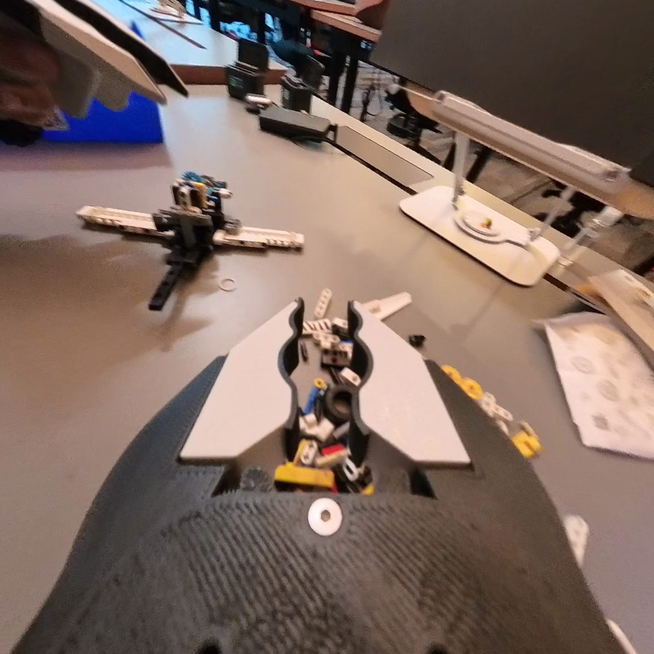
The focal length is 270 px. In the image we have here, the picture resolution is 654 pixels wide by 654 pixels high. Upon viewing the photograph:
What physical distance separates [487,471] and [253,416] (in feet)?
0.188

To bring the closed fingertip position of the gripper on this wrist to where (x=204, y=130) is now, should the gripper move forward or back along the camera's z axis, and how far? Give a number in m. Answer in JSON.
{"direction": "forward", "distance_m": 0.331}

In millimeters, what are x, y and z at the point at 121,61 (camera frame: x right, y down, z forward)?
(-137, -176, 182)

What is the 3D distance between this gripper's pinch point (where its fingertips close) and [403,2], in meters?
0.432

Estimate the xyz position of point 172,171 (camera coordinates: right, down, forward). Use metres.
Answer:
(-0.216, -0.216, 0.382)

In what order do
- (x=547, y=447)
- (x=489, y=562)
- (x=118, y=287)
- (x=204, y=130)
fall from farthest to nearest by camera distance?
(x=204, y=130), (x=118, y=287), (x=547, y=447), (x=489, y=562)

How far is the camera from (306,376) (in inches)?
8.98

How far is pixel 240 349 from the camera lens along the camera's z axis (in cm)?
9.7

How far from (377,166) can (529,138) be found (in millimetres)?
296

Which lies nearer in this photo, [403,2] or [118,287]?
[118,287]

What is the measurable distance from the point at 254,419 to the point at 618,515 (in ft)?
0.955

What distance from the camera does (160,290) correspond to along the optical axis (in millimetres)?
223

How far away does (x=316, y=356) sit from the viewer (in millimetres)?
242

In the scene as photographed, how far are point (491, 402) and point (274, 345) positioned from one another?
0.216 m

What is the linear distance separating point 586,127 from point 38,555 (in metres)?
0.505

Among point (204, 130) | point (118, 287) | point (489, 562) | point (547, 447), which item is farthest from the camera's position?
point (204, 130)

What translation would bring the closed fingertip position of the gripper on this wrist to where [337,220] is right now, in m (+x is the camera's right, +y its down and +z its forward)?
(0.014, -0.134, 0.230)

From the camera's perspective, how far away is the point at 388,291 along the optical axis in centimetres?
31.1

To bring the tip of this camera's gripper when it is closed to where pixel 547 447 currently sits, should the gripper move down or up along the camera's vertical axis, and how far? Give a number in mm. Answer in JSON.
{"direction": "down", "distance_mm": 114}

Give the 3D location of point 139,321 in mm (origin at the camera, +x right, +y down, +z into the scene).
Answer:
(-158, -5, 232)

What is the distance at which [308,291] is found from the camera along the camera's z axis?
0.289m

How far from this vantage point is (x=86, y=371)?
0.655ft

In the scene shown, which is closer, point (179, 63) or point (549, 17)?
point (549, 17)

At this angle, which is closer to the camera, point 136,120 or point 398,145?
point 136,120

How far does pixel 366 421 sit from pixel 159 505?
48 mm

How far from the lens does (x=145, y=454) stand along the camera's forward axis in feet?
0.209

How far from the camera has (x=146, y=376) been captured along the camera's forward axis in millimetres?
205
